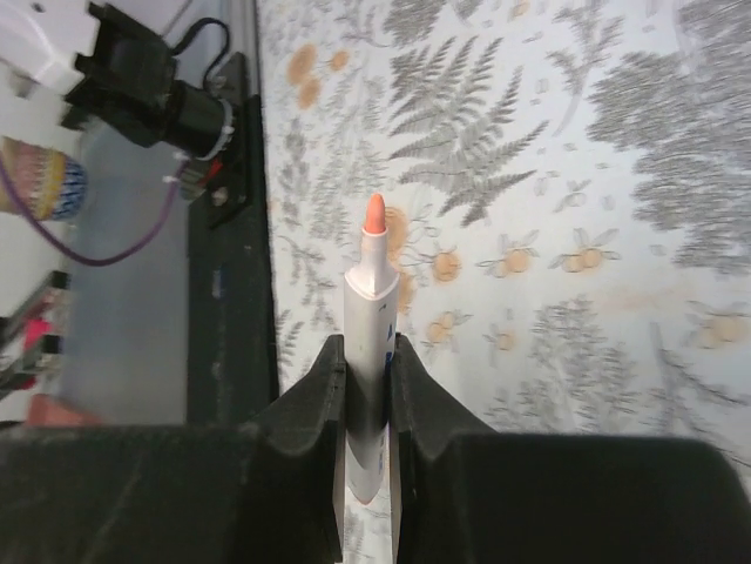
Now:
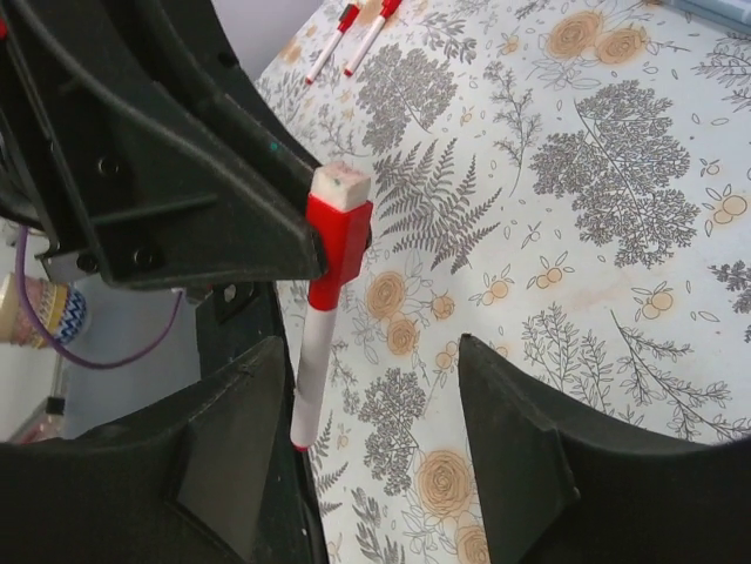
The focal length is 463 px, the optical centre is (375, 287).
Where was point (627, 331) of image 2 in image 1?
[670, 357]
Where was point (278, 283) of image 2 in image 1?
[272, 195]
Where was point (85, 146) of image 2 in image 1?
out of view
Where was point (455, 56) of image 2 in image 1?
out of view
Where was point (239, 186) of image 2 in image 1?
moved
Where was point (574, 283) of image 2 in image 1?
[614, 275]
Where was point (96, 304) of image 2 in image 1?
[100, 176]
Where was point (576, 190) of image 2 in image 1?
[647, 145]
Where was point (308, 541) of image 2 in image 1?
hidden
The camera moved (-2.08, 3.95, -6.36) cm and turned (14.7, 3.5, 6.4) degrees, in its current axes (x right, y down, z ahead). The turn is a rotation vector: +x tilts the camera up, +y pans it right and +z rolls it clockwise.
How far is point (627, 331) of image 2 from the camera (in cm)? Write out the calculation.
In image 1: (670, 357)
Lens distortion: small
Corrected for the turn = (670, 357) rotated by (-14.7, -3.5, -6.4) degrees = (662, 447)
Shift in y = 447 − 331 = 116 px
Pixels from centre = 447 − 287 = 160 px
Depth = (focal length × move down − pixels from centre × move ahead) / shift = (463 × 3.95 − 160 × (-6.36)) / 116 = (1828.85 − (-1017.6)) / 116 = 2846.45 / 116 = 24.5 cm
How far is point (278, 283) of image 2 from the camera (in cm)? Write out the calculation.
In image 1: (272, 195)
Lens distortion: small
Corrected for the turn = (272, 195) rotated by (-14.7, -3.5, -6.4) degrees = (240, 328)
Shift in y = 328 − 283 = 45 px
Pixels from centre = 328 − 287 = 41 px
Depth = (focal length × move down − pixels from centre × move ahead) / shift = (463 × 3.95 − 41 × (-6.36)) / 45 = (1828.85 − (-260.76)) / 45 = 2089.61 / 45 = 46.4 cm
